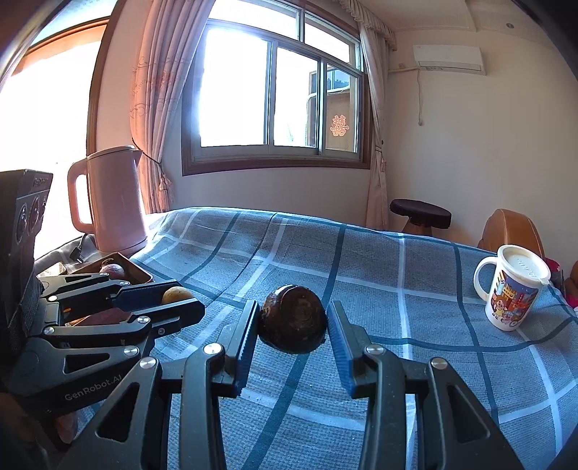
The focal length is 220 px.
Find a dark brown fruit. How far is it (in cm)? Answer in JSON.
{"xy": [293, 323], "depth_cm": 11.0}
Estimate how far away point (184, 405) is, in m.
0.05
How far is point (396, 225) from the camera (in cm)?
224.3
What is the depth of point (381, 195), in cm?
217.3
